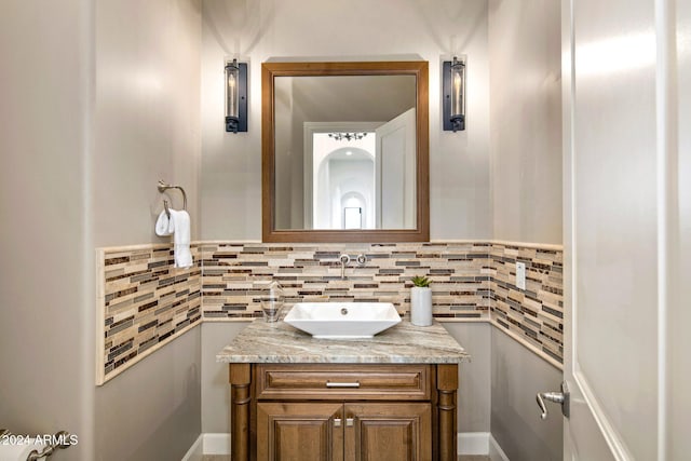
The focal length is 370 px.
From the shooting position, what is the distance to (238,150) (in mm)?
2107

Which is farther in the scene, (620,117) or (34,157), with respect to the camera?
(34,157)

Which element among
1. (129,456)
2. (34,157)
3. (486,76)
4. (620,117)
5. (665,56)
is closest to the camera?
(665,56)

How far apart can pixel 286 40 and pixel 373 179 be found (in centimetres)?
92

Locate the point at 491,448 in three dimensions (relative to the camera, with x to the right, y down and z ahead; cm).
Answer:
(81, 121, 206)

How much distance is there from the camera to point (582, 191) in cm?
80

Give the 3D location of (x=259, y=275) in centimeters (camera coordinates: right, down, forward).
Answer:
(-49, 26, 211)

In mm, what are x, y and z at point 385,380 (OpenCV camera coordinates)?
(164, 608, 1506)

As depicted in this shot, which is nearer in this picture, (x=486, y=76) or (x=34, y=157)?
(x=34, y=157)

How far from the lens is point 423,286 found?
1.93 metres

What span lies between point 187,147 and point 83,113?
0.74 metres

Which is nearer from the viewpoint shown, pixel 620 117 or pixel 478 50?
pixel 620 117

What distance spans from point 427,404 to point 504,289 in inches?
29.0

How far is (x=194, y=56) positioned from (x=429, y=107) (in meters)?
1.31

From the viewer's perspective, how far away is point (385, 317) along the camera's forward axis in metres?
1.89

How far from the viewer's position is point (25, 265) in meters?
1.16

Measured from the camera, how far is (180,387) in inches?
73.2

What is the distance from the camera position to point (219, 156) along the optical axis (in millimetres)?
2105

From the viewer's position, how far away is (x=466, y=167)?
6.86ft

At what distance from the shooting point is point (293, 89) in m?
2.10

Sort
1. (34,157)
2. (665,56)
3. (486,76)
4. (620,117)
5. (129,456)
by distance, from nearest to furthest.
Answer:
1. (665,56)
2. (620,117)
3. (34,157)
4. (129,456)
5. (486,76)

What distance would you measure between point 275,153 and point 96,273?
114 cm

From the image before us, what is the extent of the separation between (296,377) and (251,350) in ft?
0.71
